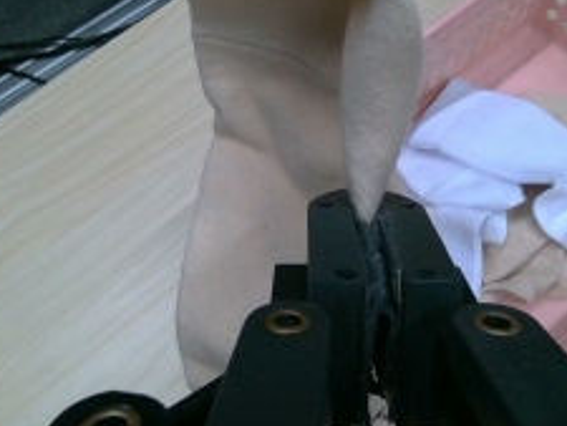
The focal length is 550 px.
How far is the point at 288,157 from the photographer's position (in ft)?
0.53

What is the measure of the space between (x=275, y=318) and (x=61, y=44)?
1295 mm

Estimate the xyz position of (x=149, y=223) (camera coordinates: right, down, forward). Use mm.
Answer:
(-91, 7, 382)

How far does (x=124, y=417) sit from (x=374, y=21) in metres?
0.07

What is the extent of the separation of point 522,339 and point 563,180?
0.942 ft

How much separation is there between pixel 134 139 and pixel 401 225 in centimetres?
33.4

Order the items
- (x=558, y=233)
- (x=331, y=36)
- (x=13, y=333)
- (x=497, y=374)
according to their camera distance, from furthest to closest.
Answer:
(x=13, y=333) → (x=558, y=233) → (x=331, y=36) → (x=497, y=374)

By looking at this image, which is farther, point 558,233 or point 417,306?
point 558,233

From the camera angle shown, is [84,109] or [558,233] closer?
[558,233]

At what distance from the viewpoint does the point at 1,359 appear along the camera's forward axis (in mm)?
361

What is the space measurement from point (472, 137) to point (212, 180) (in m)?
0.23

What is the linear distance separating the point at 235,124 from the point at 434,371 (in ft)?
0.34

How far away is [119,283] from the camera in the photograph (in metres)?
0.37

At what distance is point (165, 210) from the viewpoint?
38.4 cm

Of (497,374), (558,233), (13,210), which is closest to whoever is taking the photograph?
(497,374)

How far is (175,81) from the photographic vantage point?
0.42m

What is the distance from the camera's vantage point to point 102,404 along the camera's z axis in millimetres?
63

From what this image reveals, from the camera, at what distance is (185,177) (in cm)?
39.1

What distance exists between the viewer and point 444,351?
0.08 metres

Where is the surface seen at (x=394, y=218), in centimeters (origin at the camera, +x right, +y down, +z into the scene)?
(2.2, 0.1, 11.0)

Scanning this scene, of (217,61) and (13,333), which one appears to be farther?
(13,333)

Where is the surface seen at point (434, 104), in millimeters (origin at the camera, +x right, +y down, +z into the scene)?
(103, -74, 368)

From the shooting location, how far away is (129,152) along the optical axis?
40.3 centimetres
